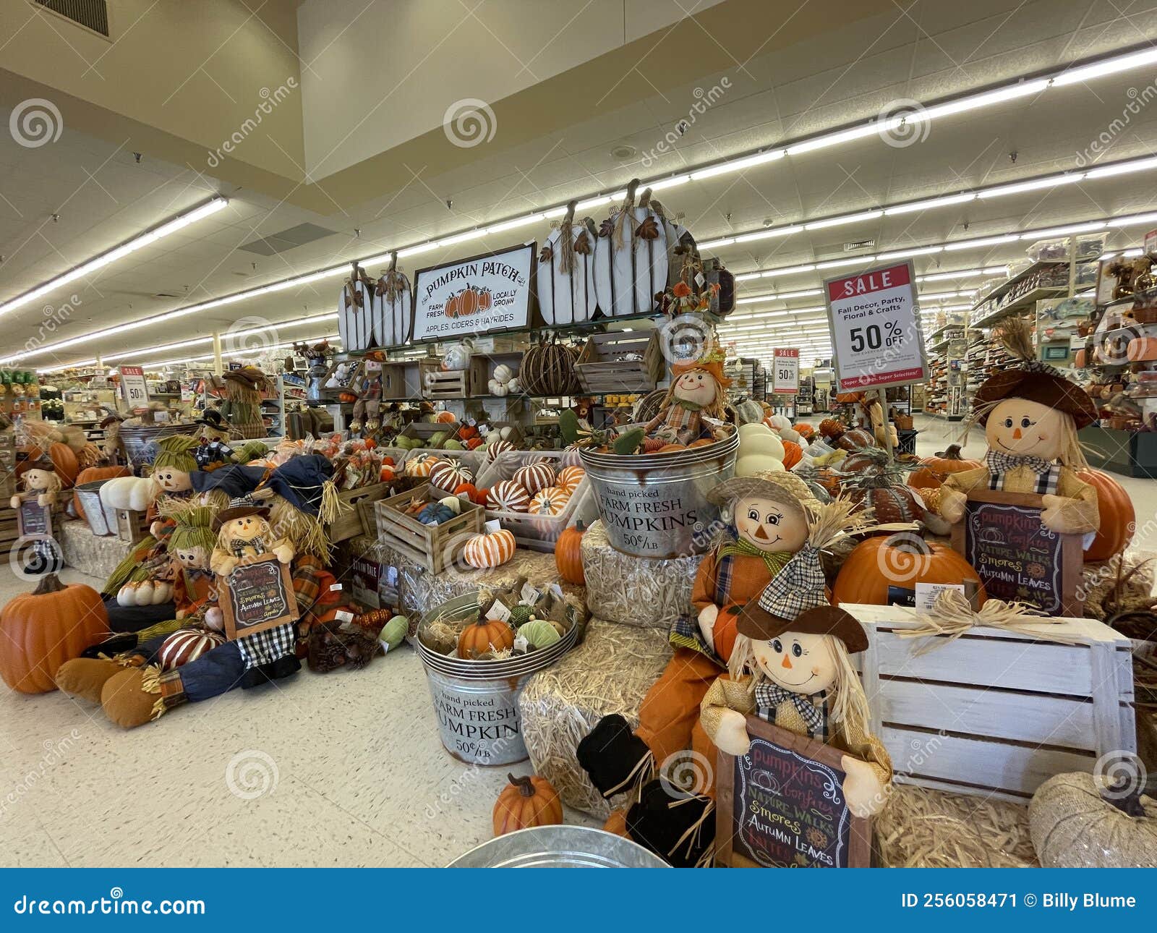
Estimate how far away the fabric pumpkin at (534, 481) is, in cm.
272.3
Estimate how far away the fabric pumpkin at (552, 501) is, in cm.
249.0
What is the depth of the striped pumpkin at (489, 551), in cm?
227.5
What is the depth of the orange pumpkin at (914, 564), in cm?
126.2
